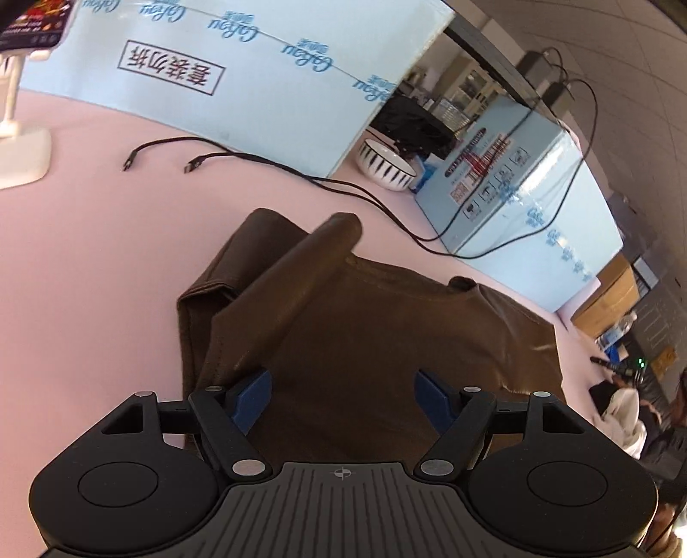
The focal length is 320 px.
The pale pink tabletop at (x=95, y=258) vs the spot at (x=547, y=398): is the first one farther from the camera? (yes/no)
Yes.

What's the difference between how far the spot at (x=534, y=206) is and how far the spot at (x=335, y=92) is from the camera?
13.0 cm.

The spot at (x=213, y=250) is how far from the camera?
20.9 cm.

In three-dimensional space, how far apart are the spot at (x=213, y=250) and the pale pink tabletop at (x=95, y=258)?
8.5 cm.

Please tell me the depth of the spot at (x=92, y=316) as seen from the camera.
12.6 cm.

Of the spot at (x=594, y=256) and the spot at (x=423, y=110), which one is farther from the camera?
The spot at (x=423, y=110).

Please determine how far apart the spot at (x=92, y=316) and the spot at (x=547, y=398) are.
20.0 cm.

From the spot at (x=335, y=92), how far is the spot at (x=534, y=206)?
34.4 cm.

